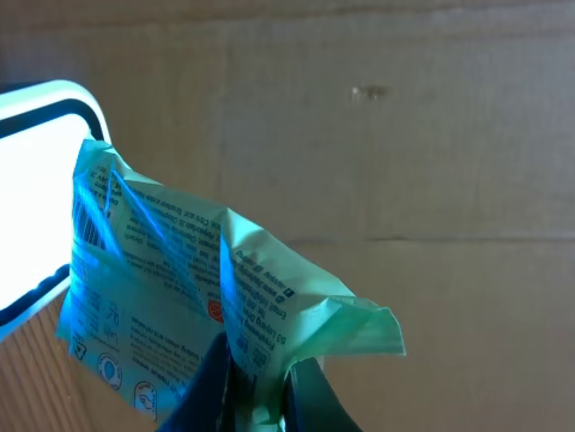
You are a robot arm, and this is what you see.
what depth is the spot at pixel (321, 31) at Roughly 231 mm.
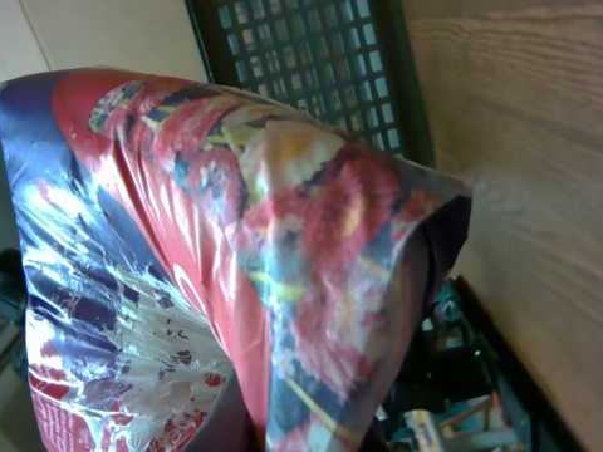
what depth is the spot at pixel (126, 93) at Roughly 98 mm.
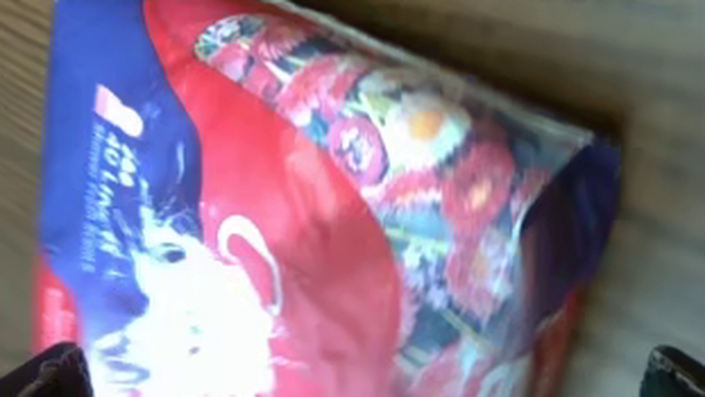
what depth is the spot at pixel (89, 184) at Roughly 153 mm.
